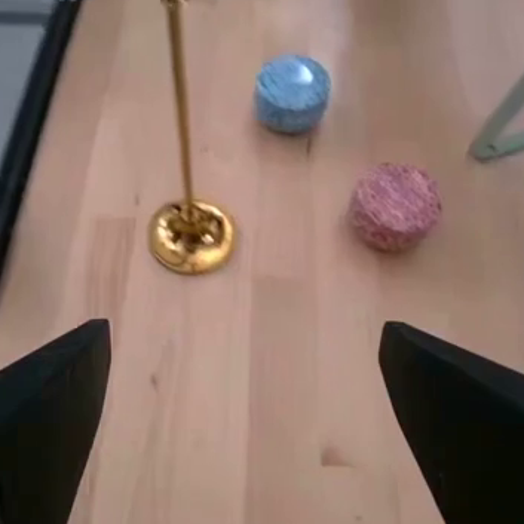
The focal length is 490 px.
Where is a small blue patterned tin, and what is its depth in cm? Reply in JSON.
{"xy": [291, 89], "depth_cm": 39.1}
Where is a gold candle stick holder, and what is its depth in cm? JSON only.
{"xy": [189, 227], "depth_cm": 36.9}
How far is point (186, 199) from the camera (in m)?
0.354
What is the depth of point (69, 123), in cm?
43.0
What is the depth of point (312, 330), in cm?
34.1
